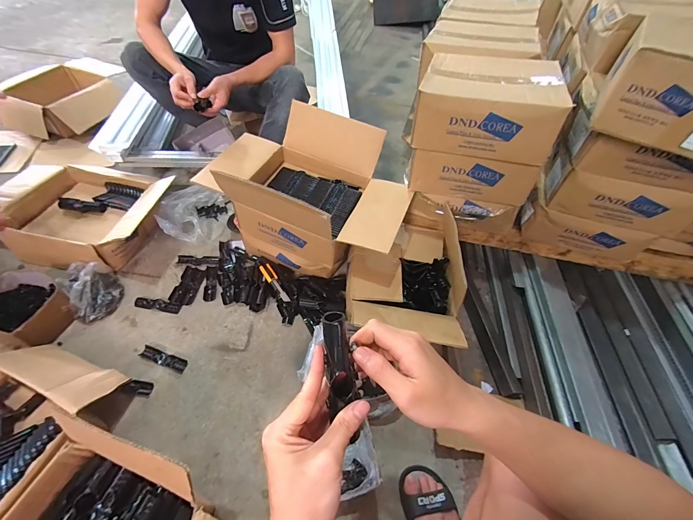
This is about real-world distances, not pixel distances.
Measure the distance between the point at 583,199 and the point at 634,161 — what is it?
131mm

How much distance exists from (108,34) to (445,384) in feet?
9.018

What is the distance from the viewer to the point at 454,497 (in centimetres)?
68.5

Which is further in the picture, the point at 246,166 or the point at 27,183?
the point at 27,183

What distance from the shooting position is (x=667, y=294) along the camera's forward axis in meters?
0.961

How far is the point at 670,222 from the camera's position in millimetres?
810

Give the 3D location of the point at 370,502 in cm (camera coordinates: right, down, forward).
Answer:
(5.1, 52.2, 67.1)

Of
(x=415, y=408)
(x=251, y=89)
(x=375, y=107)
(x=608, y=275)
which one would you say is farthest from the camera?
(x=375, y=107)

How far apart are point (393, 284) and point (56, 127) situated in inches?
60.92

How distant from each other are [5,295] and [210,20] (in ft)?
3.328

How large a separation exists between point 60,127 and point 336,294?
4.563 ft

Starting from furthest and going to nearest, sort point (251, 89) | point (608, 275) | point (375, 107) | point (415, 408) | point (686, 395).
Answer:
point (375, 107) → point (251, 89) → point (608, 275) → point (686, 395) → point (415, 408)

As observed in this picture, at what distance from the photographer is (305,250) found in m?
0.876

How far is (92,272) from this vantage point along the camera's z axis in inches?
33.95

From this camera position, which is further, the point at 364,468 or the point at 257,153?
the point at 257,153

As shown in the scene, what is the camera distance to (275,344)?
86.9 cm

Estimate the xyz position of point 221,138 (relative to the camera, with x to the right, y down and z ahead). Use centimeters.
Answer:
(-50.2, -48.9, 125.5)

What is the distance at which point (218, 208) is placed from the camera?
1164mm

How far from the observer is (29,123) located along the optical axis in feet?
4.121

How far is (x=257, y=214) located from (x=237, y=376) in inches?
16.79

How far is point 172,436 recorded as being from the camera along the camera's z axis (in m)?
0.710

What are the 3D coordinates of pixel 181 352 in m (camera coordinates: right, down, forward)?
(-0.440, 0.248, 0.834)

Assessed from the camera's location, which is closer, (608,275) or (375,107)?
(608,275)
